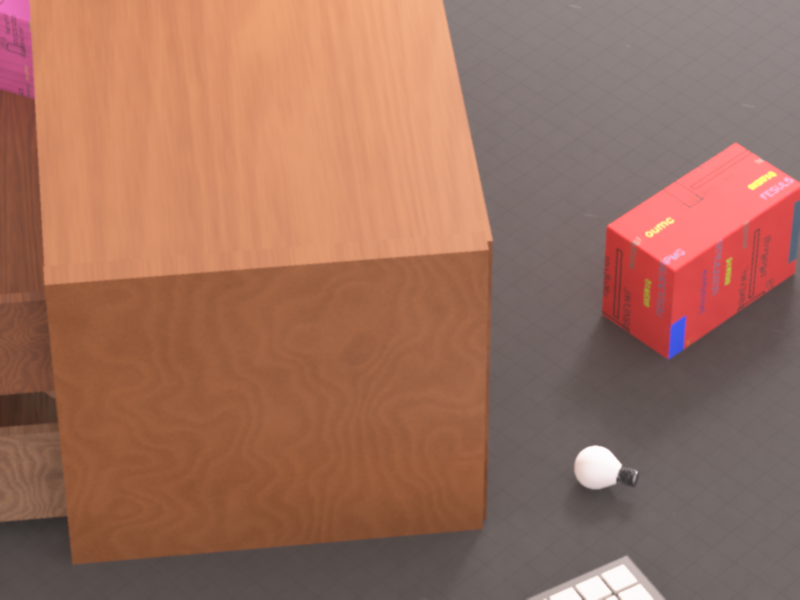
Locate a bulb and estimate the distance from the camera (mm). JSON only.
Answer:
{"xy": [602, 469], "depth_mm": 2111}

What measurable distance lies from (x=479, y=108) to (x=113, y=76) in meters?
0.425

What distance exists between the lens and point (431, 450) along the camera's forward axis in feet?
6.726

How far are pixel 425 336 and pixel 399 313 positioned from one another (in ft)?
0.085

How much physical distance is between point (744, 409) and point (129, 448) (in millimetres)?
427

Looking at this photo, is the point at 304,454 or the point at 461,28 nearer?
the point at 304,454

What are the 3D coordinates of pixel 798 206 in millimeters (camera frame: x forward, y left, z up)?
(2239, -270, 63)

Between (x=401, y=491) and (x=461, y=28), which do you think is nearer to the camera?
(x=401, y=491)

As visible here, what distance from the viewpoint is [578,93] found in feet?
7.976

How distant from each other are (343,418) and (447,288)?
0.390ft

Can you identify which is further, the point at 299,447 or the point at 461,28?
the point at 461,28

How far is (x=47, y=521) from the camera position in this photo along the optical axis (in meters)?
2.109

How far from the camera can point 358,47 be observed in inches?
82.21

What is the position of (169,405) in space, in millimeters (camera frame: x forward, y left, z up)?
(1998, 140, -64)

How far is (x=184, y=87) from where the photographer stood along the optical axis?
6.753 ft

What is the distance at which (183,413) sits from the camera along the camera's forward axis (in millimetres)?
2004

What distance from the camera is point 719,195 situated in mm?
2221

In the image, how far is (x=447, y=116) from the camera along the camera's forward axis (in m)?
2.037
